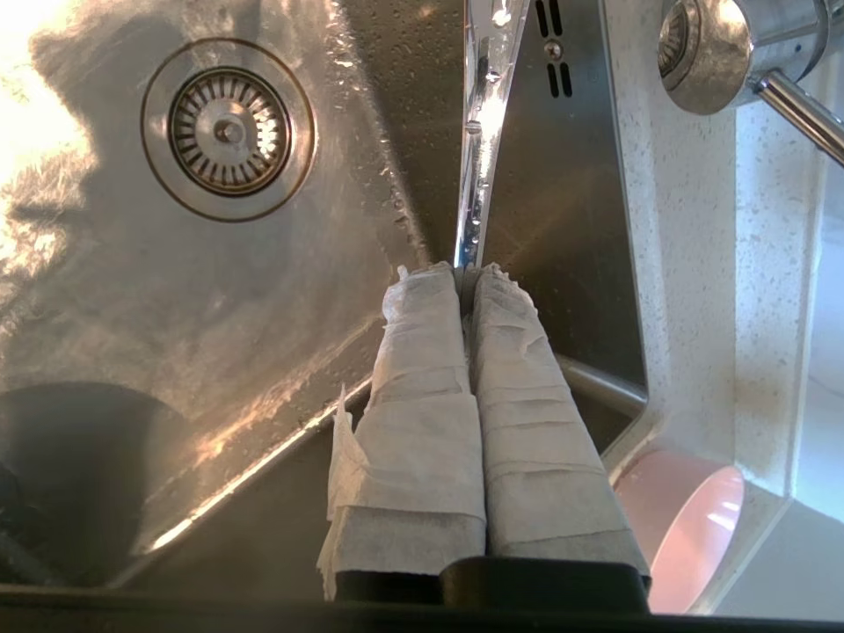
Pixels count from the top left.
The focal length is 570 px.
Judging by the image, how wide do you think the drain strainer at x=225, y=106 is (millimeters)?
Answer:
Roughly 115mm
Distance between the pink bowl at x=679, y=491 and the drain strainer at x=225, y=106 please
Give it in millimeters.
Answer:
Roughly 386mm
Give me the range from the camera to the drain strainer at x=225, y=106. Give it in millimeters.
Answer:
Roughly 375mm
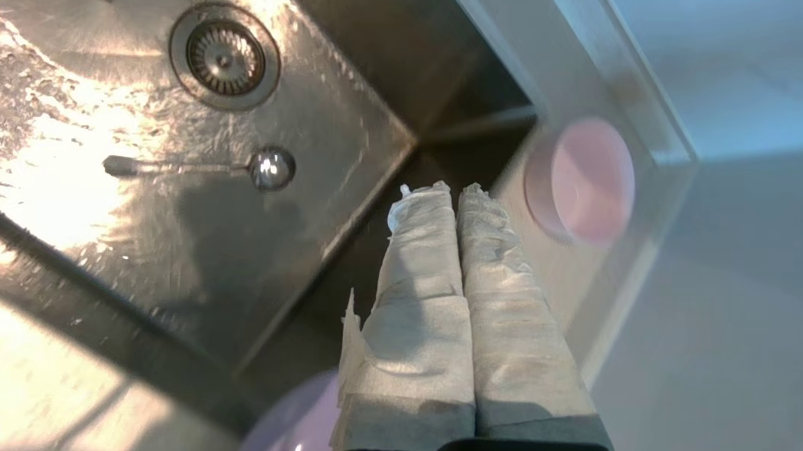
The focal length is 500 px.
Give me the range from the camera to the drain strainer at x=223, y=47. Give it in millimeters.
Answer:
Roughly 549mm
